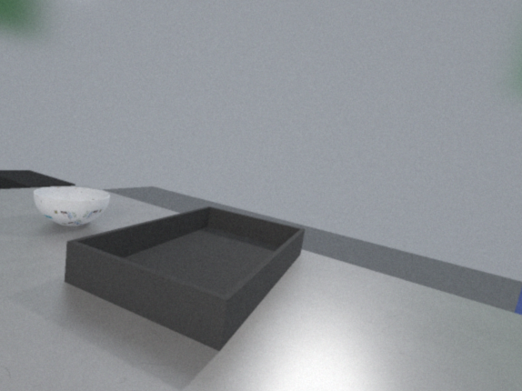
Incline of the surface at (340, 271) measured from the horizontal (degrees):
0
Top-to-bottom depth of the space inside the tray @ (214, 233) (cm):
4.0
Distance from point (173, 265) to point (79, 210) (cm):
19.8
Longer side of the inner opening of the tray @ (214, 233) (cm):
29.5
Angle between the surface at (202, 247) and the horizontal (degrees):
0
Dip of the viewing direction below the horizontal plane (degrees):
9
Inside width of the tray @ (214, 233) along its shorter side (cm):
17.9
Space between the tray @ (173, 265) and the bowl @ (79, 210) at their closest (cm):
11.8
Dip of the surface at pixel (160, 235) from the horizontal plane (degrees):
90
